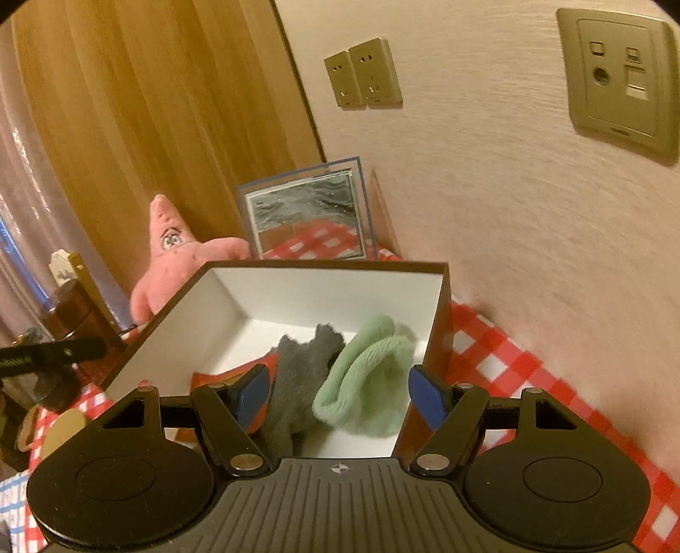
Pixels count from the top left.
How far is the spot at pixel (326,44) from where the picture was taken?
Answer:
About 14.6 in
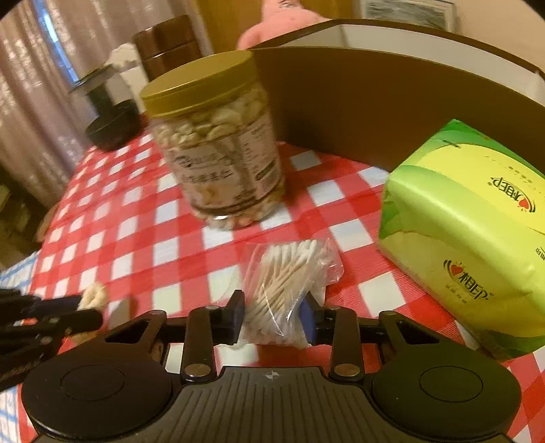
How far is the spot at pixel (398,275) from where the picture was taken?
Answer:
About 6.5 in
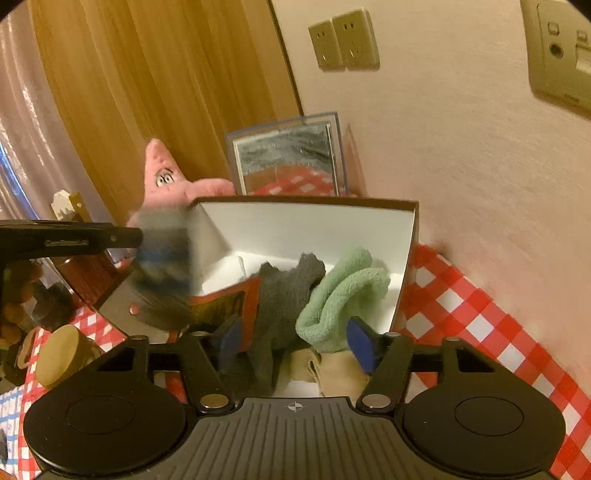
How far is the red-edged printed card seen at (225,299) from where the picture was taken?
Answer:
About 14.4 in
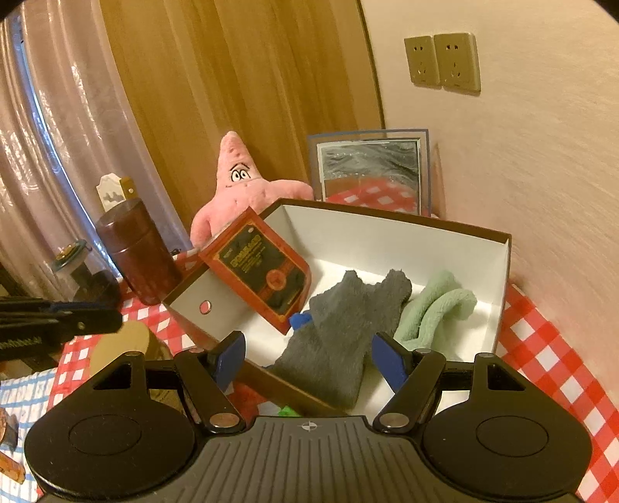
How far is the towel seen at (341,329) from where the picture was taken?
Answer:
About 13.0 in
